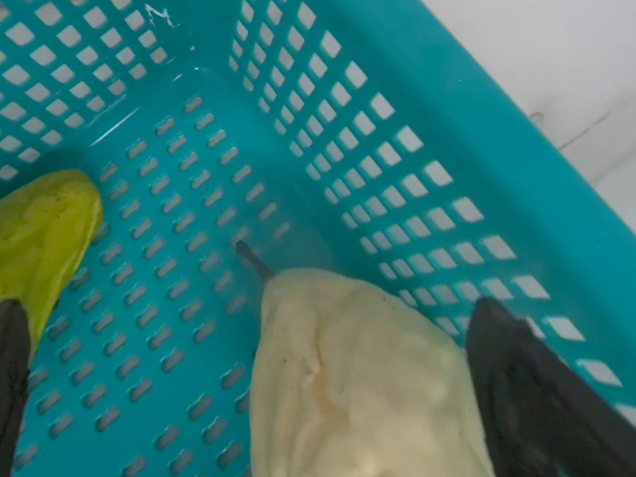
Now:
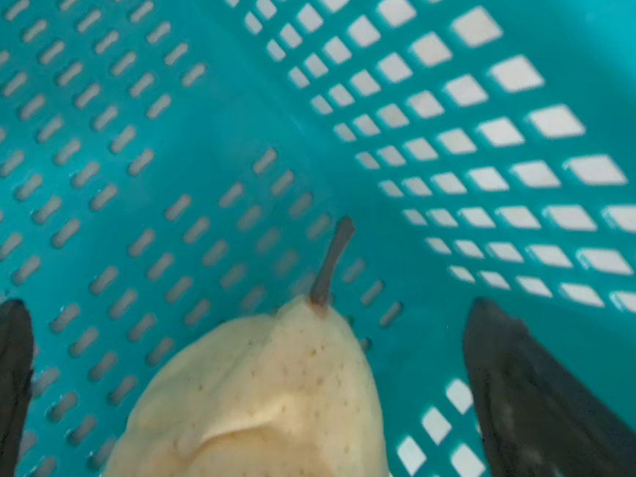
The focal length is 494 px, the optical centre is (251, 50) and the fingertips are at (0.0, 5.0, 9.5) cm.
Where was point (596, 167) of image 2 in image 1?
[601, 368]
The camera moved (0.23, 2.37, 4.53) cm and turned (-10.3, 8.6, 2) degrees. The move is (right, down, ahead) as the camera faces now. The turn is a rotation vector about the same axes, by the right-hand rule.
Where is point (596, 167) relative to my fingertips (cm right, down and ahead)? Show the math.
In image 1: (601, 368)
Lens distortion: small
Corrected for the turn = (601, 368) rotated by (10.3, -8.6, -2) degrees = (484, 225)
Disparity in x = 484 - 596 = -112 px
Pixels from centre = 484 - 251 = 233 px
Depth = (focal length × move right - pixels from centre × move ahead) / disparity = (494 × 0.23 - 233 × 4.53) / (-112) = (113.62 - 1055.49) / (-112) = -941.87 / (-112) = 8.4 cm
Right of the camera = (x - centre x) × depth / focal length = (596 - 251) × 8.4 / 494 = 5.9 cm
Down from the camera = (y - centre y) × depth / focal length = (167 - 50) × 8.4 / 494 = 2.0 cm
Offset = (right, down, depth) - fingertips = (5.9, 2.0, 8.4) - (0.0, 5.0, 9.5) = (5.9, -3.0, -1.1) cm
Would the fingertips close on that exact spot? no
